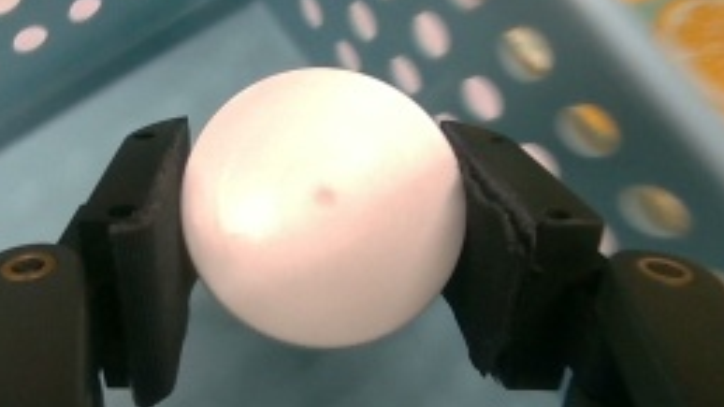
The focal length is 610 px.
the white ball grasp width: 4 cm
